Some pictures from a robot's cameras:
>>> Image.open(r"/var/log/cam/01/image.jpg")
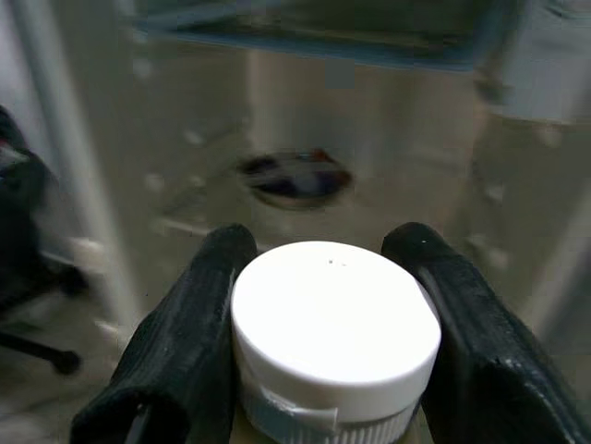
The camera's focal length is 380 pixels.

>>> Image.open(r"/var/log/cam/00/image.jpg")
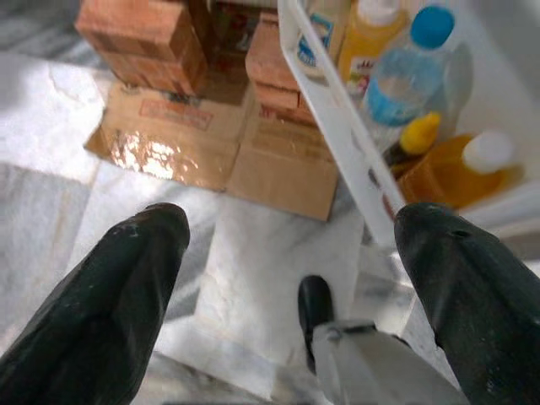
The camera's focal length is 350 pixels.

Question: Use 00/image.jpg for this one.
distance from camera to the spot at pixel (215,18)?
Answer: In camera coordinates, the spot at pixel (215,18) has a depth of 0.846m.

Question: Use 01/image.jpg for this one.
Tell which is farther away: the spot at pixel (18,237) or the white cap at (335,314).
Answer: Out of the spot at pixel (18,237) and the white cap at (335,314), the one further from the camera is the spot at pixel (18,237).

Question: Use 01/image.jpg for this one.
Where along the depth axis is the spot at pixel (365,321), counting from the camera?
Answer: Relative to the camera, the spot at pixel (365,321) sits at a depth of 0.063m.

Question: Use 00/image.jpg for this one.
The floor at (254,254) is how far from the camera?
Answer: The floor at (254,254) has a depth from the camera of 0.743m.

